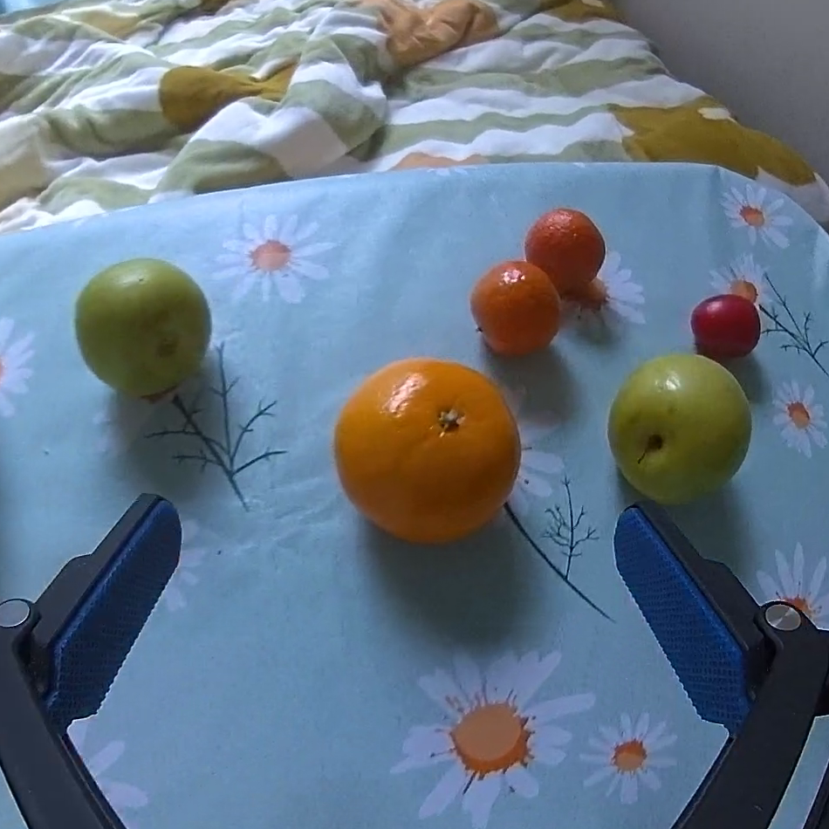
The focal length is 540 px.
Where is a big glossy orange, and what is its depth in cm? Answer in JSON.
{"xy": [426, 435], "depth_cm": 14.7}
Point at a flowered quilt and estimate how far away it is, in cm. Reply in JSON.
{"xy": [183, 78], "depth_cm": 55.4}
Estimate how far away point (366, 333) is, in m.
0.221
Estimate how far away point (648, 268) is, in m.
0.251
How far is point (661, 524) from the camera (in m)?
0.095
